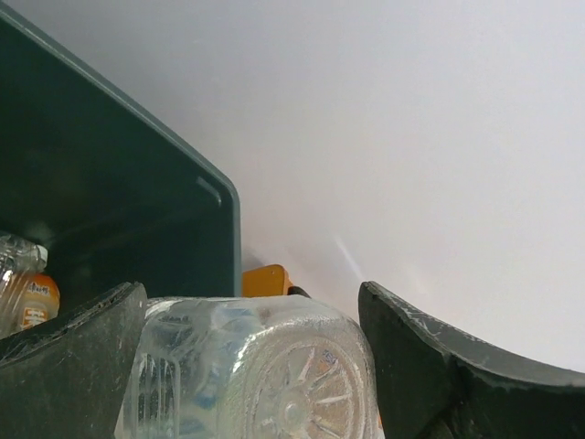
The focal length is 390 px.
Operator: Of the bin at pixel (106, 183) and the point at (452, 406), which has the smaller depth?
Robot: the point at (452, 406)
Operator: Of the point at (231, 84) and the point at (505, 324), is the latter farther from the camera?
Robot: yes
Operator: What's the distance between the point at (217, 194) and the bin at pixel (106, 183)? Roughly is fine.
Robot: 102 mm
Operator: Is the point at (526, 37) less than 810 mm out from the lens?
Robot: yes
Operator: What's the length of the vector from the point at (497, 415) to the point at (227, 238)? Roughly is fine.
Robot: 316 mm
Operator: Where along the depth axis is the point at (217, 194), counting from the camera? Roughly is fine.
Robot: 377 mm
Operator: Figure out whether the point at (497, 415) or the point at (227, 238) is nearer the camera.
Robot: the point at (497, 415)
Operator: How far would I have to move to get from the point at (505, 324) to the point at (452, 406) in a straight line? Roughly is fine.
Robot: 725 mm
